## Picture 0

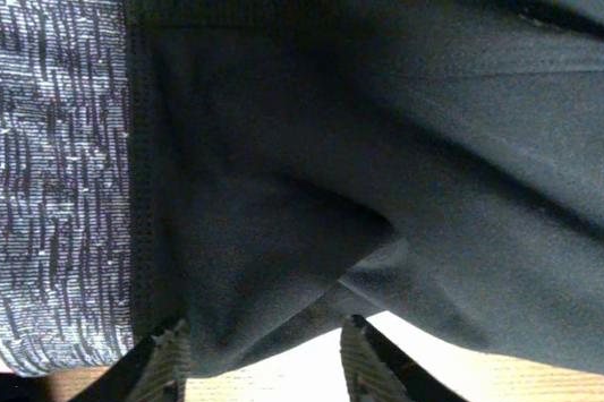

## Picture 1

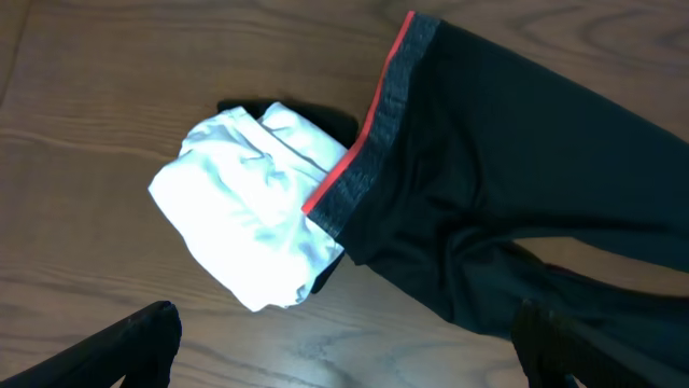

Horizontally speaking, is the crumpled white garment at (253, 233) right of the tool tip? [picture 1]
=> nope
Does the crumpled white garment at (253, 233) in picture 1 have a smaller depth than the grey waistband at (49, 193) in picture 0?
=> nope
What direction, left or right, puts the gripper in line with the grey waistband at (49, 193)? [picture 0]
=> left
